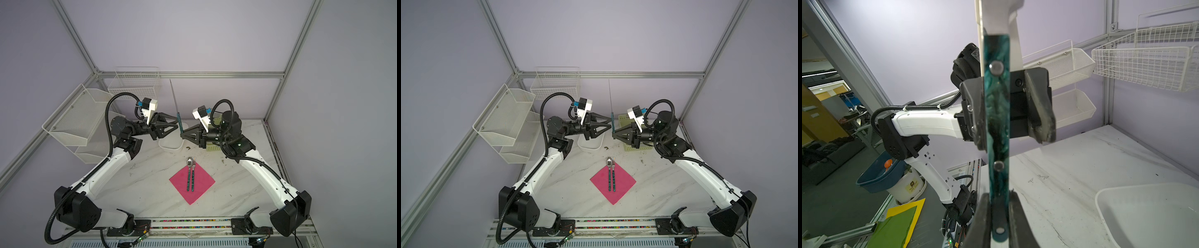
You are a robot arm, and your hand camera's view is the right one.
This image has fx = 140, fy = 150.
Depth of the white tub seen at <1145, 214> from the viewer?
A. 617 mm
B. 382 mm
B.
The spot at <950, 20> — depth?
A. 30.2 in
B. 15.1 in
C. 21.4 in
C.
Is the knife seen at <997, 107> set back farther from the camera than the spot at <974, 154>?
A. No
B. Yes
A.
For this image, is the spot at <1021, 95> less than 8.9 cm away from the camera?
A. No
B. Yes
A.
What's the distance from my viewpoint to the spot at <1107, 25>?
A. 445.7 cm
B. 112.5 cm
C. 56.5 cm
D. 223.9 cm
C.
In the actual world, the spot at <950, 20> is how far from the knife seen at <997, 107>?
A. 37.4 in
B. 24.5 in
B.
